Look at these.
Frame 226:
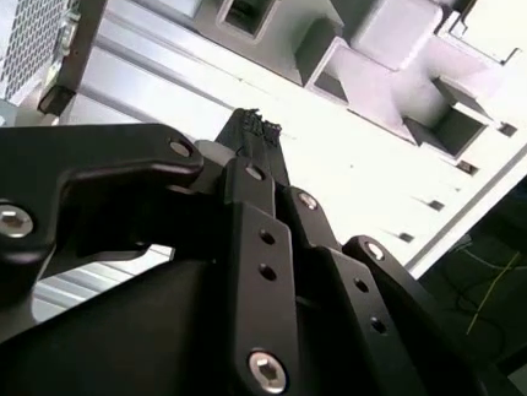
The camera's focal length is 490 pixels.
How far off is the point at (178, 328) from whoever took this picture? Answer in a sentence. The depth of the point at (178, 328) is 0.077 m.
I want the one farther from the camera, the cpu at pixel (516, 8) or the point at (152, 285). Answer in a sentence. From the camera's viewpoint, the farther of the cpu at pixel (516, 8) and the point at (152, 285) is the cpu at pixel (516, 8).
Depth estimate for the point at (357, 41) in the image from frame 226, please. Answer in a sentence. The range from the camera to the point at (357, 41) in the image from frame 226 is 0.207 m.
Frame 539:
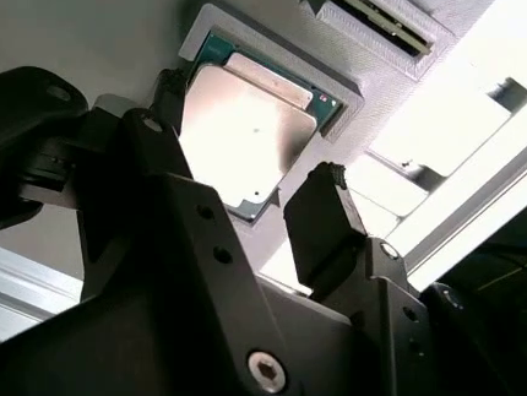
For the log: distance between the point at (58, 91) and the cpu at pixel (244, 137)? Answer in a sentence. The point at (58, 91) and the cpu at pixel (244, 137) sit about 0.066 m from each other.
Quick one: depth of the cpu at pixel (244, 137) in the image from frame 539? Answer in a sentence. In camera coordinates, the cpu at pixel (244, 137) in the image from frame 539 has a depth of 0.159 m.
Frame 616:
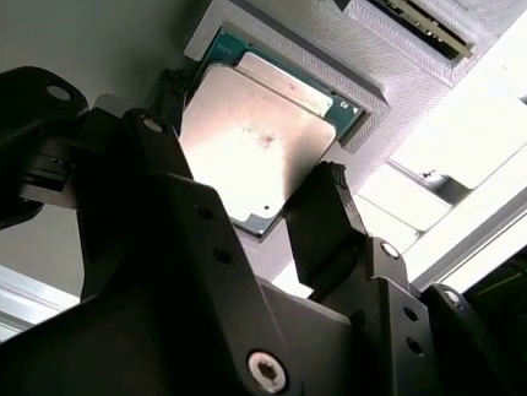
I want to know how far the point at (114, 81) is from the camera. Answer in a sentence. The distance between the camera and the point at (114, 81) comes out to 0.146 m.
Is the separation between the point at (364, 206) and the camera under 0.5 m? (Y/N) Y
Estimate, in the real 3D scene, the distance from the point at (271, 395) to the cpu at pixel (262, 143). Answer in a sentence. distance from the point at (271, 395) to the cpu at pixel (262, 143) is roughly 0.096 m
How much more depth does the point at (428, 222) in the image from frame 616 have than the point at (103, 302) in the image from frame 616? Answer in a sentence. The extra depth of the point at (428, 222) in the image from frame 616 over the point at (103, 302) in the image from frame 616 is 0.117 m.
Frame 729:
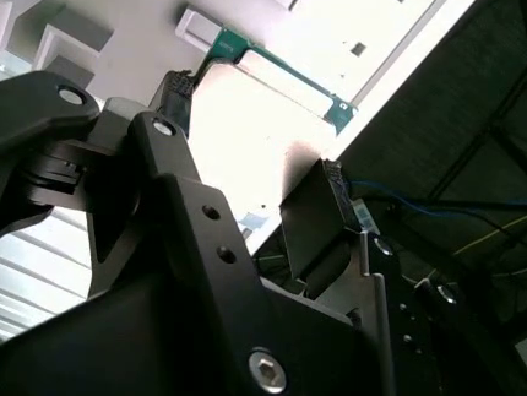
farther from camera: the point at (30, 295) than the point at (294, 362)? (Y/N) Y
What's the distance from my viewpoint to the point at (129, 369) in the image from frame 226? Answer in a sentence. Judging by eye, the point at (129, 369) in the image from frame 226 is 0.065 m from the camera.
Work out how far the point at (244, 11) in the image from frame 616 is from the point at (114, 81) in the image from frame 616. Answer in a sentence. The straight-line distance between the point at (244, 11) in the image from frame 616 and the point at (114, 81) in the image from frame 616 is 0.046 m.
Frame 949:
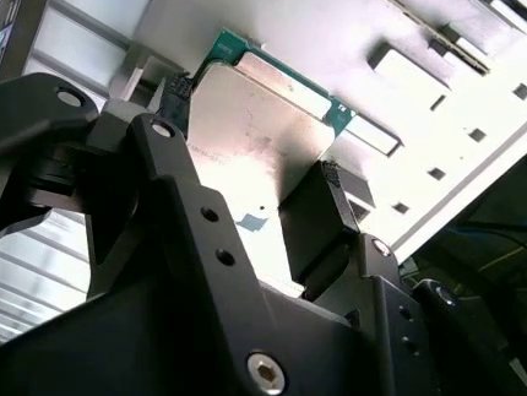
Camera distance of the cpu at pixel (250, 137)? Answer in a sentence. The estimated depth of the cpu at pixel (250, 137) from the camera is 0.148 m.
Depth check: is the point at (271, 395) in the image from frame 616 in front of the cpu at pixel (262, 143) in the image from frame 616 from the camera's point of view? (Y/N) Y
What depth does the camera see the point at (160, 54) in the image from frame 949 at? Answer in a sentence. In camera coordinates, the point at (160, 54) in the image from frame 949 has a depth of 0.332 m.
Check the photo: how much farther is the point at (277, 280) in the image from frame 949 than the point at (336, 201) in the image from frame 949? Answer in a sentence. The camera's distance to the point at (277, 280) in the image from frame 949 is greater than its distance to the point at (336, 201) in the image from frame 949 by 0.314 m.
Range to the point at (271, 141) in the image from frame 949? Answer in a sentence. The camera depth at the point at (271, 141) in the image from frame 949 is 0.149 m.
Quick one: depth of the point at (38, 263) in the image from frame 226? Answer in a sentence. Along the camera's viewing axis, the point at (38, 263) in the image from frame 226 is 0.070 m out.
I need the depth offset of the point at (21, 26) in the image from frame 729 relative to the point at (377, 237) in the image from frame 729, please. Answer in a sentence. The extra depth of the point at (21, 26) in the image from frame 729 over the point at (377, 237) in the image from frame 729 is 0.174 m.
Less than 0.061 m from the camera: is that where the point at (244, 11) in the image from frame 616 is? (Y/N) N
